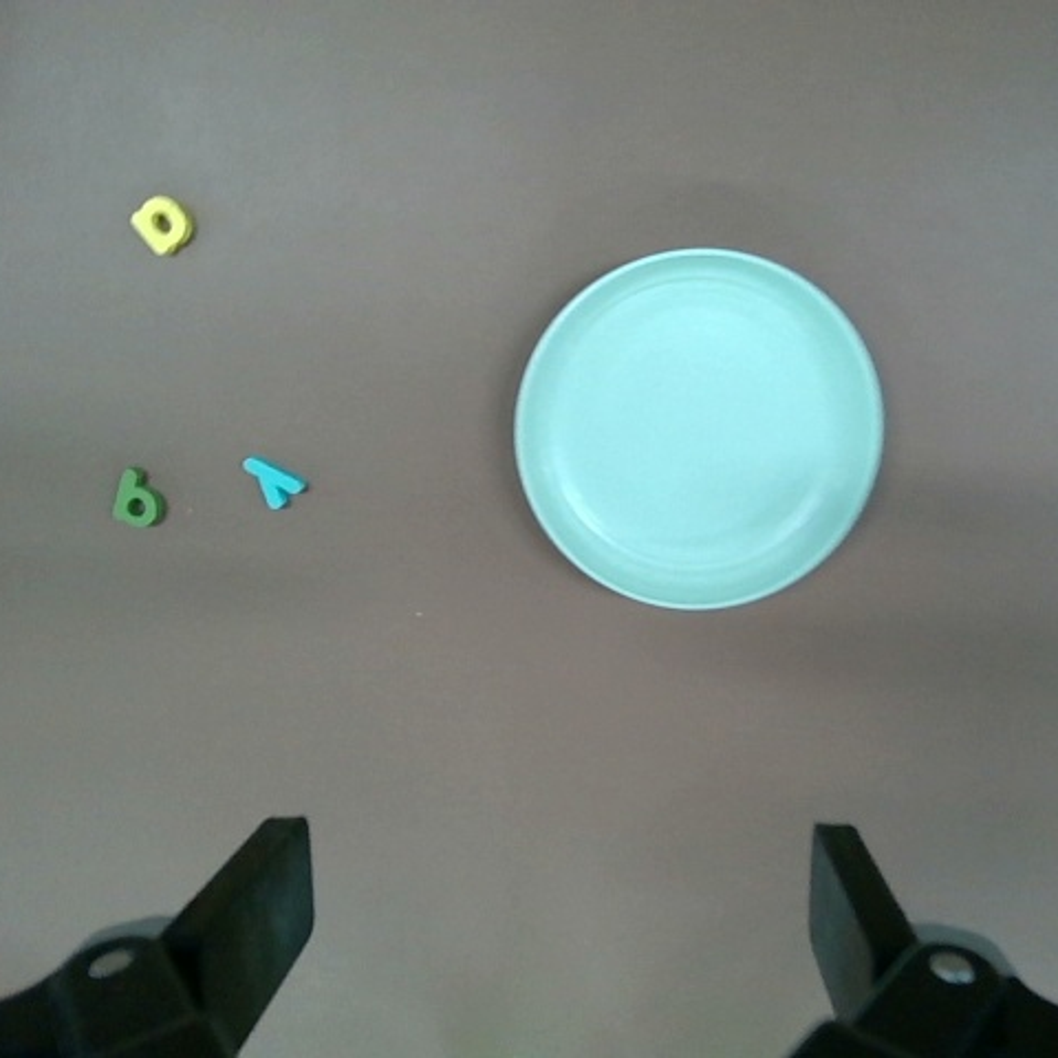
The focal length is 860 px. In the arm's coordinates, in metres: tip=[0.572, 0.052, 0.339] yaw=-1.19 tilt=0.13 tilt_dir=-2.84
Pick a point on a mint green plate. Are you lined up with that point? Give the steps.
Mint green plate: pixel (699, 408)
Going straight down, the gripper lands at: (605, 491)
Offset right in the picture ~ 0.053 m
Offset up in the picture ~ 0.047 m
Picture right, in the arm's axes = (cos(yaw), sin(yaw)) = (cos(-1.19), sin(-1.19)) = (0.372, -0.928)
Picture up, in the arm's axes = (-sin(yaw), cos(yaw)) = (0.928, 0.372)
Move = offset right * picture right + offset up * picture up = 0.053 * (0.372, -0.928) + 0.047 * (0.928, 0.372) = (0.063, -0.032) m
Target = tip + move = (0.572, 0.052) + (0.063, -0.032) = (0.635, 0.020) m
Distance to move = sqrt(0.063**2 + (-0.032)**2) = 0.071 m
Lined up (within 0.02 m)? 0.071 >= 0.02, so no
